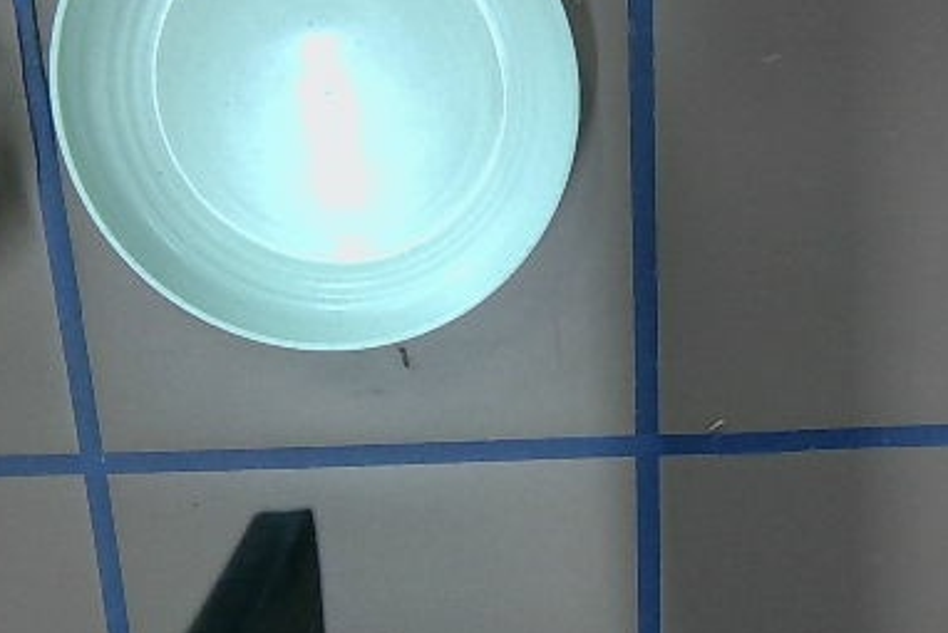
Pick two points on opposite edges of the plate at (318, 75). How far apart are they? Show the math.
Real size ≈ 19.5 cm
Edge pixels: (50, 84), (576, 84)
Size in the image = 576 − 50 = 526 px
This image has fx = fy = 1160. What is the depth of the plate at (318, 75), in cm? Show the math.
Depth = focal length × real size / size in the image = 1160 × 19.5 / 526 = 43.0 cm
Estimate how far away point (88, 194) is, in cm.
43.9
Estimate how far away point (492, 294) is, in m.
0.479
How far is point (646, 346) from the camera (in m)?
0.485
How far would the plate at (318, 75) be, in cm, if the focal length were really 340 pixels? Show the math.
Depth = focal length × real size / size in the image = 340 × 19.5 / 526 = 12.6 cm
